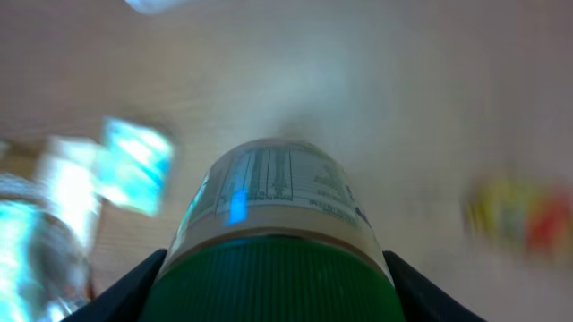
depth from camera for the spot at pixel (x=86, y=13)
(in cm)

29.0 cm

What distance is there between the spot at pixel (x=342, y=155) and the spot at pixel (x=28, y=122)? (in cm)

32.9 cm

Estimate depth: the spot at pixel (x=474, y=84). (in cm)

28.4 cm

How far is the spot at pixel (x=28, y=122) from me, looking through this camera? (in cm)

30.1 cm

